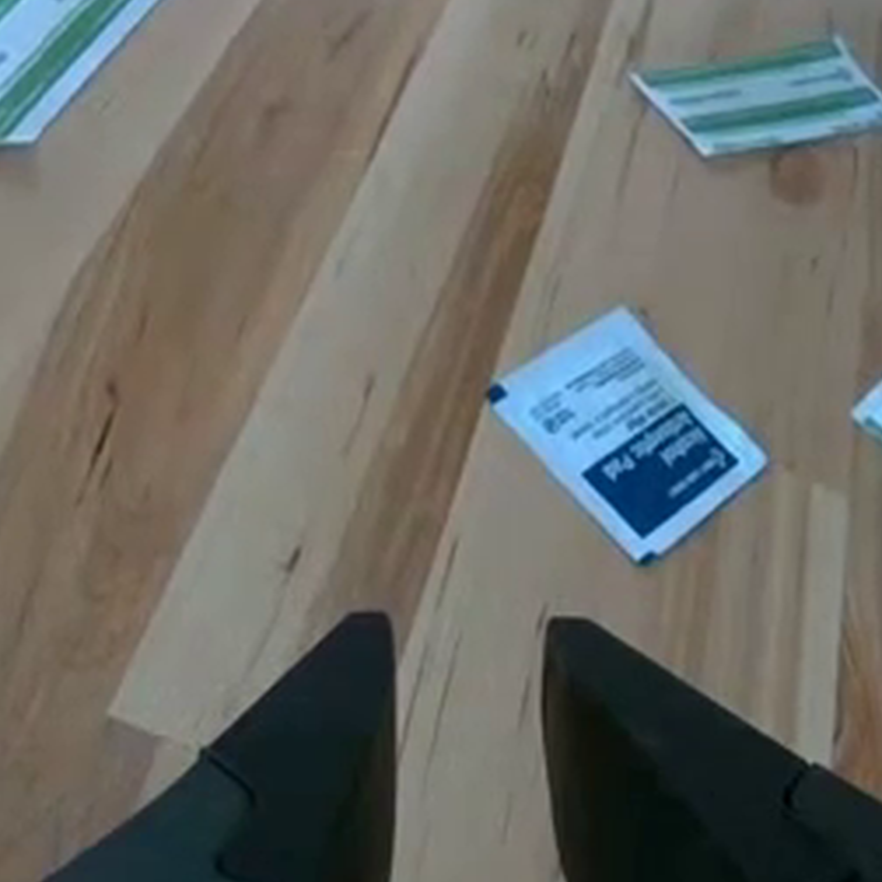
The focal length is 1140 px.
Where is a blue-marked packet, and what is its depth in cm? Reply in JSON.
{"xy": [645, 453], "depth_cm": 25.0}
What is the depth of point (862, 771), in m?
0.223
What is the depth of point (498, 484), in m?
0.234
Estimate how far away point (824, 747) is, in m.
0.223
